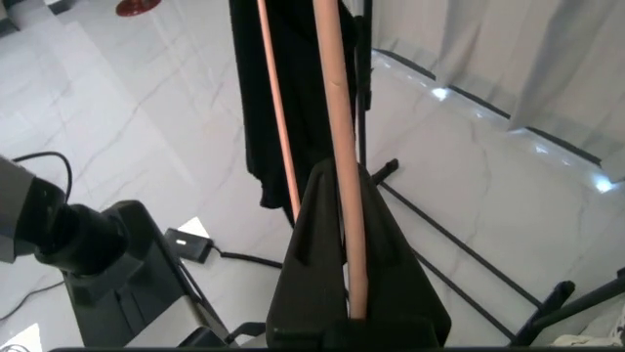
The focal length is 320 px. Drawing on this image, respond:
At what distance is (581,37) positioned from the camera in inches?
41.91

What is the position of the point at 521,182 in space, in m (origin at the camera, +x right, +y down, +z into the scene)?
(0.858, 0.022, 1.261)

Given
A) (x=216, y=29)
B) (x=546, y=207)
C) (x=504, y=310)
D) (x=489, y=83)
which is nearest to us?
(x=504, y=310)

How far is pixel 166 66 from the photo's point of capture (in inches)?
82.62

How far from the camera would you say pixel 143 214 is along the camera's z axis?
49.9 centimetres

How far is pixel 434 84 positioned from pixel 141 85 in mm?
1774

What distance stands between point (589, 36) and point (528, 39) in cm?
19.1

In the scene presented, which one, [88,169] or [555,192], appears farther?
[88,169]

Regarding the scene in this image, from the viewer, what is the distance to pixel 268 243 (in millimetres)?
1252

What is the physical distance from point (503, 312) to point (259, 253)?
86.4 centimetres

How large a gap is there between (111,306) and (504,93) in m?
1.614

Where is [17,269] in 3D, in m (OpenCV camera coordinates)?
(-1.285, 0.406, 1.362)

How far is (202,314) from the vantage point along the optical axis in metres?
0.401

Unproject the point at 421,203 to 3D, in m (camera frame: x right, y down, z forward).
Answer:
(0.449, 0.109, 1.269)

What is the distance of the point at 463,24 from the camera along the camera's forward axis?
137.4 centimetres

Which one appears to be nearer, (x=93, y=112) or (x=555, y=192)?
(x=555, y=192)

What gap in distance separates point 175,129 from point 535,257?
1732 millimetres

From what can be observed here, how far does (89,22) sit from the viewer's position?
2661 millimetres

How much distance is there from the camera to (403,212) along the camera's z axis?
4.121 ft

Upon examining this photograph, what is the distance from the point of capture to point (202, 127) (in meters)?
1.696

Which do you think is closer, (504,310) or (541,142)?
(504,310)

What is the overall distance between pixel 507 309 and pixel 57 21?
383.6cm

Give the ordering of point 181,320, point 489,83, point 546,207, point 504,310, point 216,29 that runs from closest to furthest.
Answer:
point 181,320
point 504,310
point 546,207
point 489,83
point 216,29
